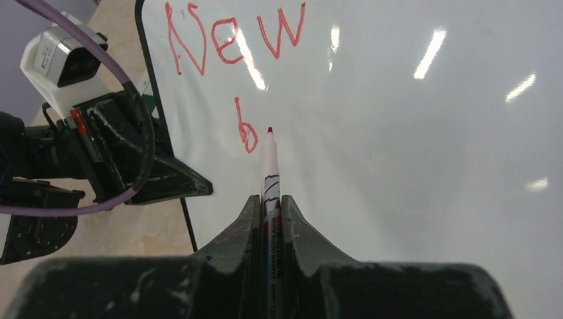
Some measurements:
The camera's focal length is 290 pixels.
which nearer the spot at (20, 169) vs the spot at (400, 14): the spot at (400, 14)
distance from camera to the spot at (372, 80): 191 mm
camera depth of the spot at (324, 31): 186 mm
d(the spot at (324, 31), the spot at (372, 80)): 45 mm
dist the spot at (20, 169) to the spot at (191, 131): 165 mm
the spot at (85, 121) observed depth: 230 mm
